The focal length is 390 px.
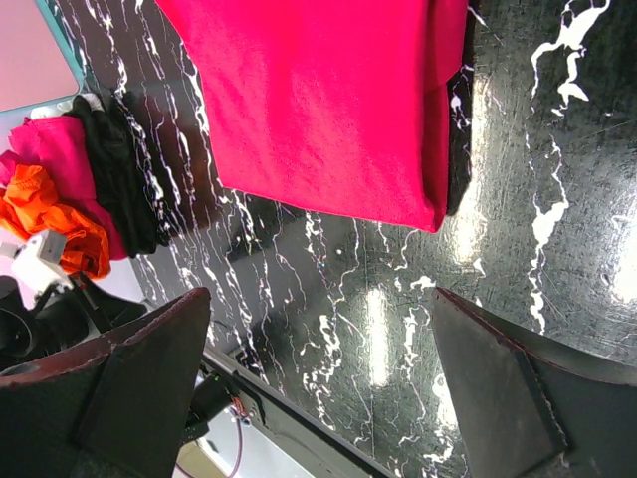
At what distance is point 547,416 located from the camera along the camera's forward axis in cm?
7.2

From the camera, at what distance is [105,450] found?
0.078 metres

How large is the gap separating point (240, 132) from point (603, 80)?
231 millimetres

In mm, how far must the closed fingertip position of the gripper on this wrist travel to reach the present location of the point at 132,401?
75

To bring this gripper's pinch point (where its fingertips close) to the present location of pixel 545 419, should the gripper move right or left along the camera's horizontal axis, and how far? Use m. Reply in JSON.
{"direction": "right", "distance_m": 0.044}

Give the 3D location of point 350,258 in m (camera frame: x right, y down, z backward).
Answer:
(0.025, 0.013, -0.338)

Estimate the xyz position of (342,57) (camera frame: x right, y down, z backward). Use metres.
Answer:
(0.011, -0.103, -0.216)

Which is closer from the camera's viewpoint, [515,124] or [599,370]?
[599,370]

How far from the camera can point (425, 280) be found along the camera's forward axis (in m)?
0.293

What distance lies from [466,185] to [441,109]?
49mm

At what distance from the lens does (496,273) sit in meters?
0.251

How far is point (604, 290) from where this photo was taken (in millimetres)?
211

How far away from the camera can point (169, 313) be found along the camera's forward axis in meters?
0.113

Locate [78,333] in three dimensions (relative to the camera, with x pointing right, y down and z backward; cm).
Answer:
(-27.8, 10.2, -43.9)

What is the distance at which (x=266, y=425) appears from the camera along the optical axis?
66.3cm

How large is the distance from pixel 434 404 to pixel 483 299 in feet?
0.451

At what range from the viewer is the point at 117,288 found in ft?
2.725

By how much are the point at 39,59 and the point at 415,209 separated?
558 mm

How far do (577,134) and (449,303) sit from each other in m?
0.126

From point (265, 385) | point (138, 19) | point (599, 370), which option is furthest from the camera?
point (265, 385)

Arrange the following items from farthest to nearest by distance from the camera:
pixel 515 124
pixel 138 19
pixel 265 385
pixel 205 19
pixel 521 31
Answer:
pixel 265 385 → pixel 138 19 → pixel 205 19 → pixel 515 124 → pixel 521 31

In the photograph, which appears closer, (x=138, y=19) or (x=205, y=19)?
(x=205, y=19)

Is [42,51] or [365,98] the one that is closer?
[365,98]

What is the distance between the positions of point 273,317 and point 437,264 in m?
0.259

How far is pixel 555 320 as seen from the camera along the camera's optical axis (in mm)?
238

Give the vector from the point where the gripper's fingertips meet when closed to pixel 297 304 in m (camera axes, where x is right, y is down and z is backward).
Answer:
(-0.026, 0.048, -0.281)

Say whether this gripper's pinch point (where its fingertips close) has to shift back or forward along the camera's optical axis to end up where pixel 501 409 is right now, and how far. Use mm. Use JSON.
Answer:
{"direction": "back", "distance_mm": 59}
